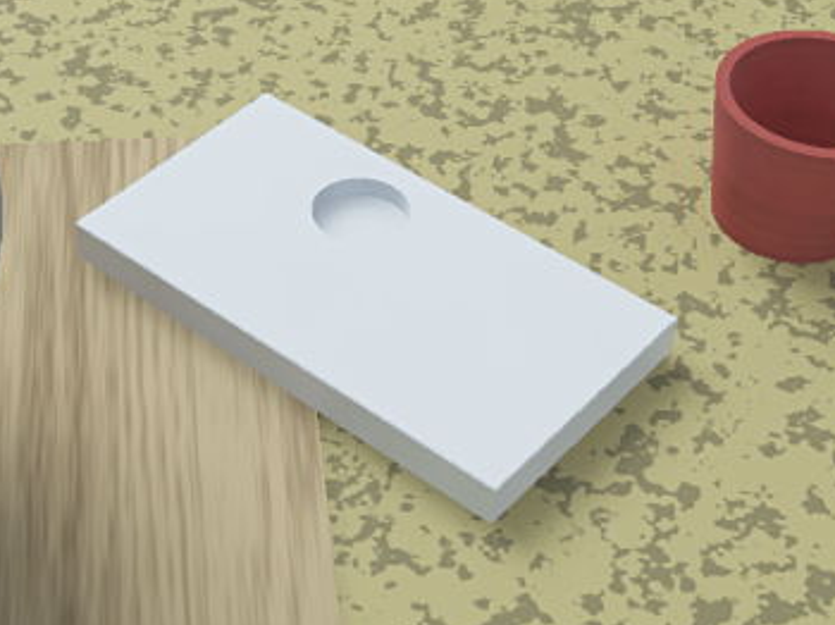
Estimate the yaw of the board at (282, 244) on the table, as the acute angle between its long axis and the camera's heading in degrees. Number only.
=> 55
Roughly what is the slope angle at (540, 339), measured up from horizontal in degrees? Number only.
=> 0
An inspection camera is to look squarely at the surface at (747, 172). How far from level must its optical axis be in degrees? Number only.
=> 9
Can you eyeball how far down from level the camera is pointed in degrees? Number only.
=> 44
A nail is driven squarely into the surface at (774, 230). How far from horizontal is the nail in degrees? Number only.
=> 9
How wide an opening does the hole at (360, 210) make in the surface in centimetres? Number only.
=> 2.9
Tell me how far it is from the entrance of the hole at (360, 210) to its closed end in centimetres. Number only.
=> 0.7
